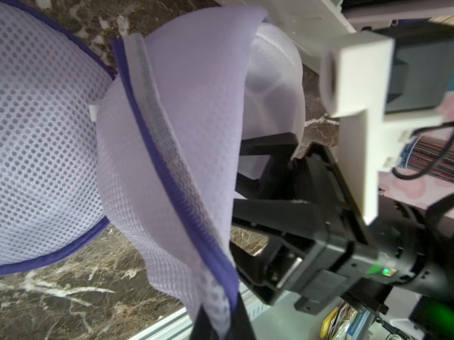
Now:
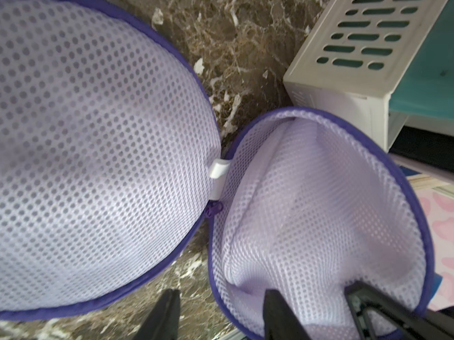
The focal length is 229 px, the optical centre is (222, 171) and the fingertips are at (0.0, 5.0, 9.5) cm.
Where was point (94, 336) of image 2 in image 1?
[83, 282]
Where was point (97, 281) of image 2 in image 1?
[44, 236]
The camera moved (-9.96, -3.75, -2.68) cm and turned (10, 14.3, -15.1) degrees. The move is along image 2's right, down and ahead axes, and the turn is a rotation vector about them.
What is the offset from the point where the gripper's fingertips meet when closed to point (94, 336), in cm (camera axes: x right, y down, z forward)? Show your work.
In image 1: (83, 282)
Lens distortion: small
Without the rotation = (83, 282) rotated by (-10, -14.3, 15.1) degrees = (-78, 307)
Parallax in x = -78 - 94 = -172 px
Pixels from centre = -78 - 222 = -300 px
Depth = (focal length * move right - pixels from centre * move ahead) / parallax = (229 * (-9.96) - (-300) * (-2.68)) / (-172) = (-2280.84 - 804) / (-172) = -3084.84 / (-172) = 17.9 cm
Right of the camera ~ -10.0 cm
Down from the camera ~ 12.1 cm
From the fingertips = (right, down, depth) - fingertips = (-10.0, 12.1, 17.9) - (0.0, 5.0, 9.5) = (-10.0, 7.1, 8.4) cm
Would closing now pinch that exact spot? no
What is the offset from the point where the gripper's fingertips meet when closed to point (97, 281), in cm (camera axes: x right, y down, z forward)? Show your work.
In image 1: (44, 236)
Lens distortion: small
Without the rotation = (44, 236) rotated by (-10, -14.3, 15.1) degrees = (-112, 231)
Parallax in x = -112 - 97 = -209 px
Pixels from centre = -112 - 222 = -334 px
Depth = (focal length * move right - pixels from centre * move ahead) / parallax = (229 * (-9.96) - (-334) * (-2.68)) / (-209) = (-2280.84 - 895.12) / (-209) = -3175.96 / (-209) = 15.2 cm
Right of the camera ~ -8.3 cm
Down from the camera ~ 6.8 cm
From the fingertips = (right, down, depth) - fingertips = (-8.3, 6.8, 15.2) - (0.0, 5.0, 9.5) = (-8.3, 1.8, 5.7) cm
Would closing now pinch that exact spot? no
